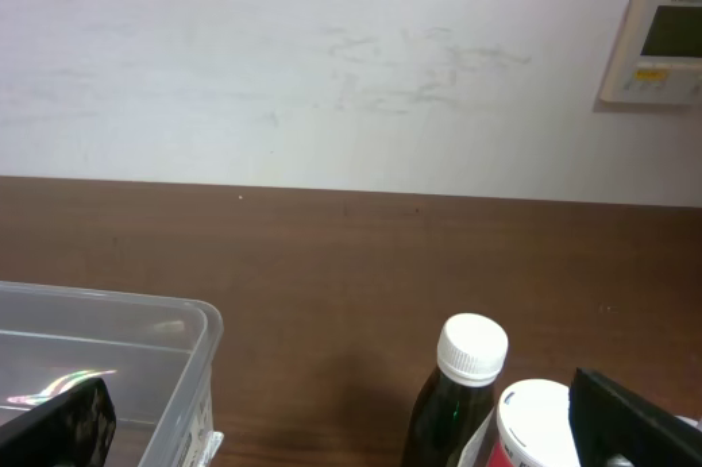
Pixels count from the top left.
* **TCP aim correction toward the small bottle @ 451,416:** 2in right, 4in down
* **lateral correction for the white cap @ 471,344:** right
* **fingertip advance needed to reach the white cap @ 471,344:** 3in
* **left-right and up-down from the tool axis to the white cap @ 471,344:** 3in right, 2in down
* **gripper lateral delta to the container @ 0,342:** 7in left
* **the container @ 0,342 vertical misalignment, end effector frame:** 3in down
